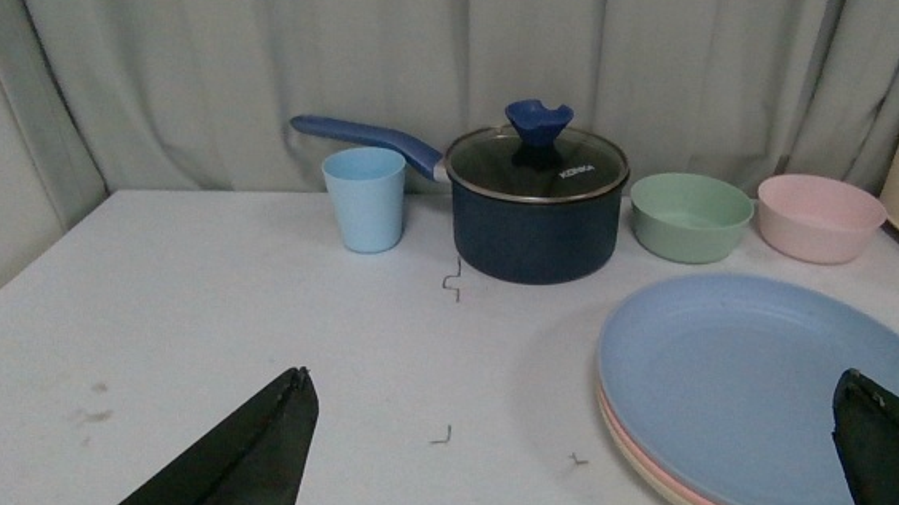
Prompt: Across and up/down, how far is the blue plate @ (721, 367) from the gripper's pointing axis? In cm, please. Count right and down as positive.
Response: (+15.1, +24.4)

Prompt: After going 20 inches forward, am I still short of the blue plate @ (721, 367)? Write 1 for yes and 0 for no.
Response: 0

